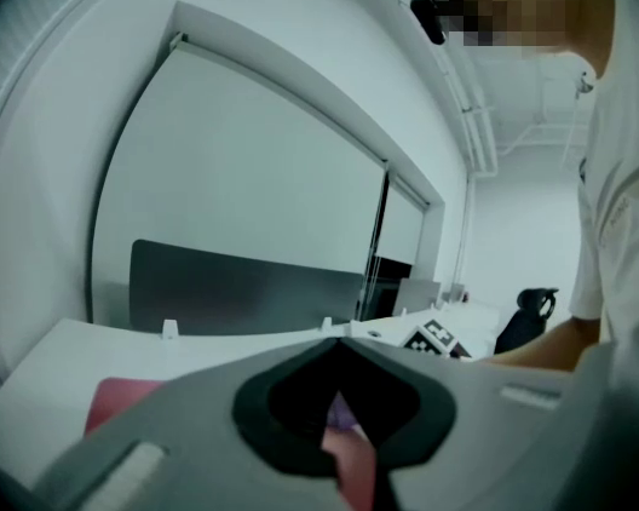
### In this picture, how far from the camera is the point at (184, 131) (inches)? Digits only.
19.7

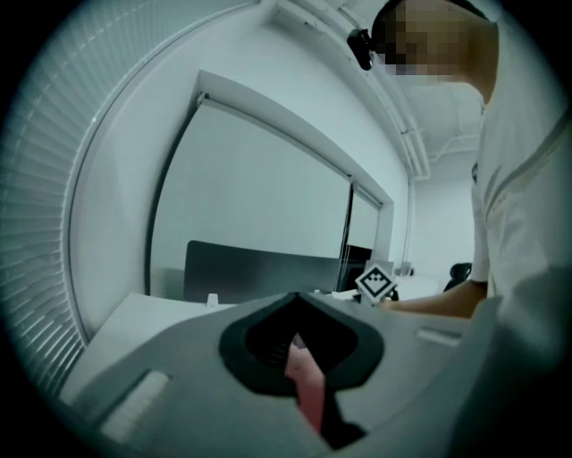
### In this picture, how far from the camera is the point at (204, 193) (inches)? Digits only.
23.8

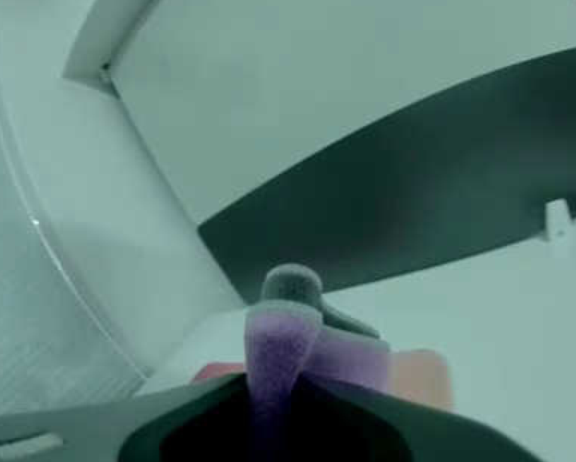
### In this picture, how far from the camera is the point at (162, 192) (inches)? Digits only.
31.1

